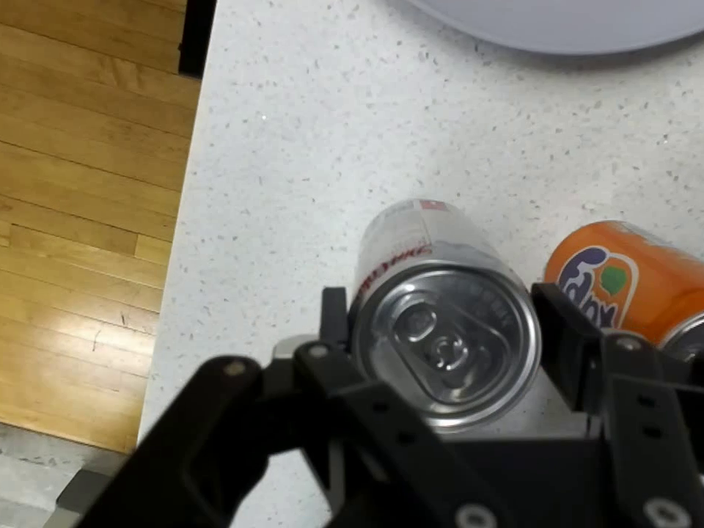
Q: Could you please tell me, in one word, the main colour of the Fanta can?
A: Orange
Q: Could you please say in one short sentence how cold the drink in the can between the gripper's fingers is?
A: I'm afraid I can't tell the drink's temperature from a photo.
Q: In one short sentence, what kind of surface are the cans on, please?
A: The cans are on a white, speckled tabletop or counter.
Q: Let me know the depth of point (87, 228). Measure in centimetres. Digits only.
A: 117.6
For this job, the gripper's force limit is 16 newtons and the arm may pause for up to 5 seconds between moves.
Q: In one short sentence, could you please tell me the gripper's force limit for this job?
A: The gripper's force limit is 16 newtons.
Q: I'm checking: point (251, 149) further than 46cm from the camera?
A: No
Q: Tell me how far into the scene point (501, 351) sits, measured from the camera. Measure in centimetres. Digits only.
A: 15.6
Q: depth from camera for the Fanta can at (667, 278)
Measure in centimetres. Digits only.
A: 18.9
